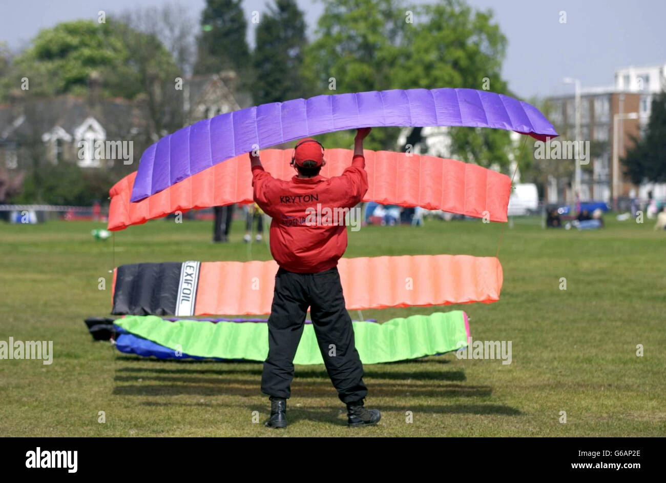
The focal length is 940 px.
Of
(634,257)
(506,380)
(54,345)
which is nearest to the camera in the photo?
(506,380)

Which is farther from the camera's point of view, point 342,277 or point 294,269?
point 342,277

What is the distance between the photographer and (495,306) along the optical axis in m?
16.7

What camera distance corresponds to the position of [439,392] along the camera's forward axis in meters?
9.44

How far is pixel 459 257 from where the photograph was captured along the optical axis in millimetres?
10562

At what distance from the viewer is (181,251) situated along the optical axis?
96.4 feet

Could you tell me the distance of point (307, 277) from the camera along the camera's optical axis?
25.1 feet

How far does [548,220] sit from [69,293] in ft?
117

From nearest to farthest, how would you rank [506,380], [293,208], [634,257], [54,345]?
[293,208]
[506,380]
[54,345]
[634,257]

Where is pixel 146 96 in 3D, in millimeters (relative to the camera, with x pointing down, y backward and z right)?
(-10159, -65875, -13107)

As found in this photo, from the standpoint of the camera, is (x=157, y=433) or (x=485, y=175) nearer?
(x=157, y=433)

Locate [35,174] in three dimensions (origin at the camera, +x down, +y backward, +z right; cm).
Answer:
(-524, -7306, -2319)

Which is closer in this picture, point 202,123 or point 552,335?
point 202,123

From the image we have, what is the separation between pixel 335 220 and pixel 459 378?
11.3 feet

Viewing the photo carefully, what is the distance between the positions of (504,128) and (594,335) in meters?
6.08

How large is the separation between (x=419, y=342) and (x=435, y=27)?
64.3 meters

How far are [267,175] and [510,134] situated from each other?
7196 cm

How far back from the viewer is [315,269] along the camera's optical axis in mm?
7629

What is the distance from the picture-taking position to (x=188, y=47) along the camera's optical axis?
64.1 m

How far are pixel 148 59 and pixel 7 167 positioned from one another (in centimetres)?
2246

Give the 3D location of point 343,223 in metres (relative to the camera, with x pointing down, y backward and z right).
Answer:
(-0.15, -7.71, 0.09)

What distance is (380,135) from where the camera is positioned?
70.6 meters

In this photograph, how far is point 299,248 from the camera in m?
7.54
